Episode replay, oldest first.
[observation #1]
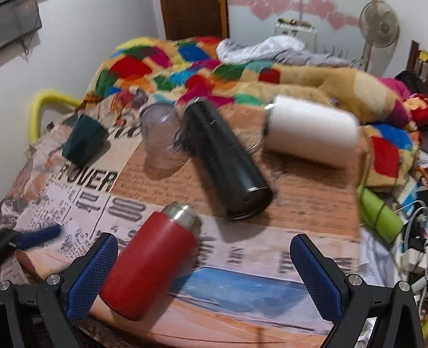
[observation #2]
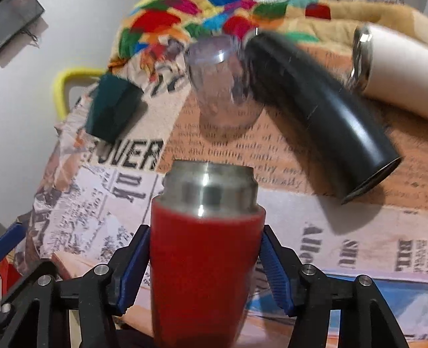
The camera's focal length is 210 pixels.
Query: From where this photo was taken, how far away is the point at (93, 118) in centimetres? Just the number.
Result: 24.0
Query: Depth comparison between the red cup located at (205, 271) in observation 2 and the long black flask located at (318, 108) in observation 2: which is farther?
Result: long black flask
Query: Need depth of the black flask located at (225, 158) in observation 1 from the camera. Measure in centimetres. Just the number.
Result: 23.7
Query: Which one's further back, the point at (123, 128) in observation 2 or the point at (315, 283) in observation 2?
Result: point at (123, 128) in observation 2
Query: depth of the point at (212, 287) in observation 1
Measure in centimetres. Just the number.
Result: 19.8
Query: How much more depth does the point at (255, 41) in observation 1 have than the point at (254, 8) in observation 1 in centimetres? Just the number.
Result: 25.6
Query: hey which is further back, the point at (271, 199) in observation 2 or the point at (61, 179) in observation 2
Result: point at (61, 179) in observation 2
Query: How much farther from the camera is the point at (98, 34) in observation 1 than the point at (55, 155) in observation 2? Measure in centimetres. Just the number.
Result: 88.6
